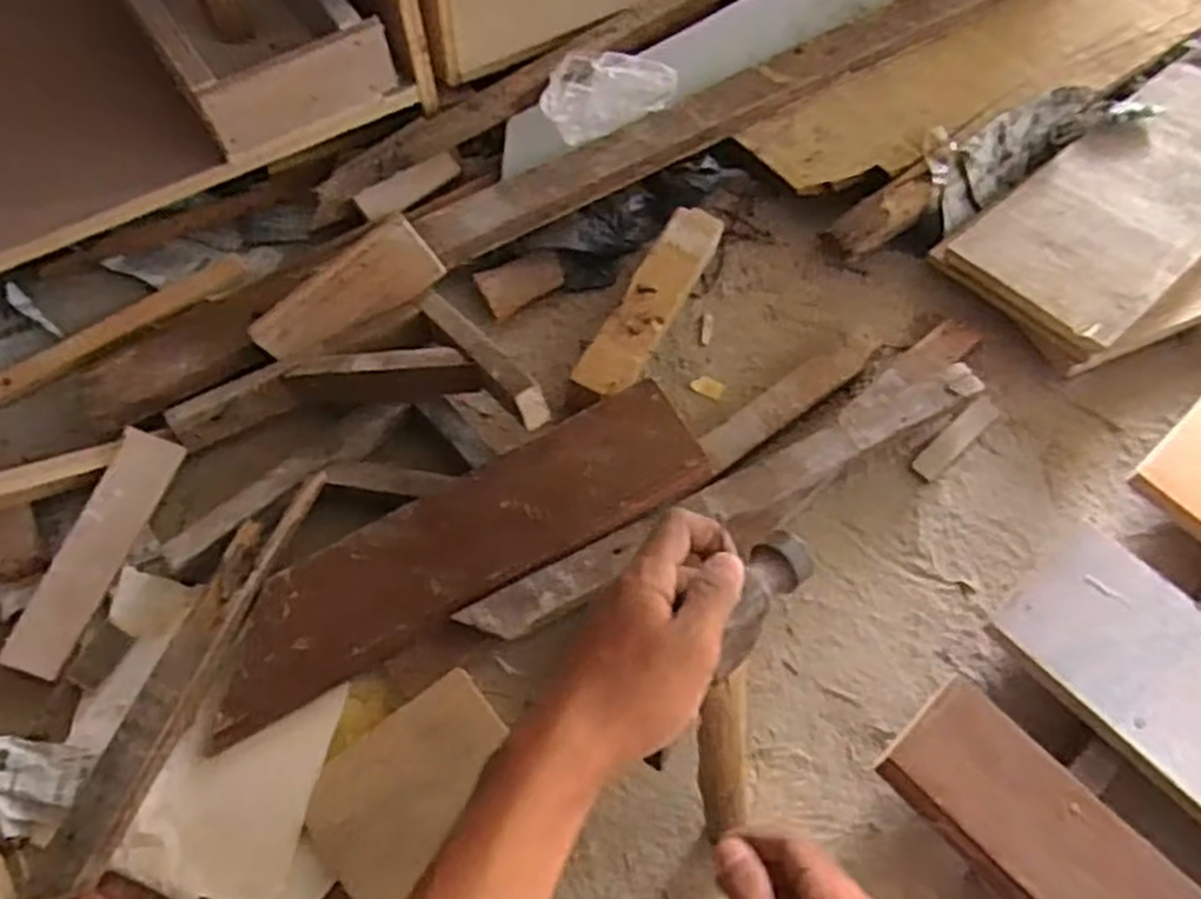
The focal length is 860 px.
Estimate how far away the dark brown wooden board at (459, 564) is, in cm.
58.4
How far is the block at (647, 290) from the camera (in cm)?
69.2
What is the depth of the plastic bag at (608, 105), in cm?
75.1
